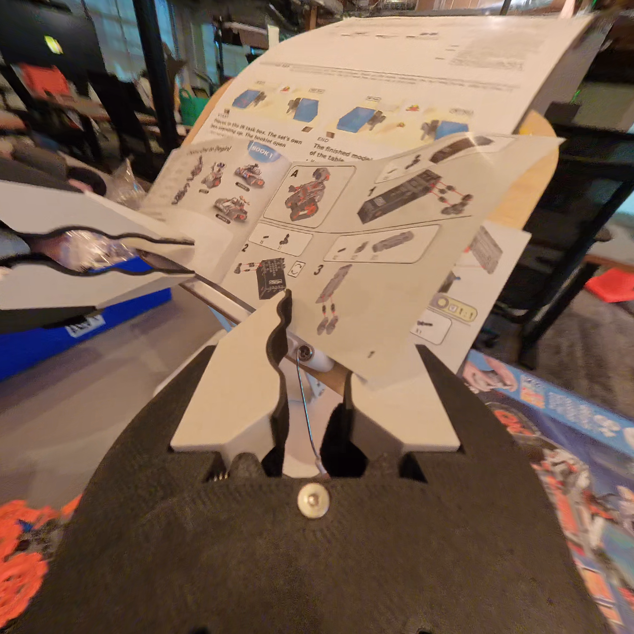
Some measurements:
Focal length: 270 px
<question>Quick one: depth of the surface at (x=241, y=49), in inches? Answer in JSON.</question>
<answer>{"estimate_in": 190.3}</answer>
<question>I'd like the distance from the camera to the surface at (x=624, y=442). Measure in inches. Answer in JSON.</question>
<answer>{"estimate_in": 11.2}</answer>
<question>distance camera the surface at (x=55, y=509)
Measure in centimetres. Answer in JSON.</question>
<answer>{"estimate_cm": 23.4}</answer>
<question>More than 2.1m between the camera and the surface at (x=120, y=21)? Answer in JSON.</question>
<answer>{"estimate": true}</answer>
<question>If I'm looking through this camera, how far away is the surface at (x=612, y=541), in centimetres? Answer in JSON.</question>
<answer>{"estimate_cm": 21.1}</answer>
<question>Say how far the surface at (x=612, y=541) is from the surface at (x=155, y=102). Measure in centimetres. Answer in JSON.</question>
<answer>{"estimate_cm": 118.8}</answer>
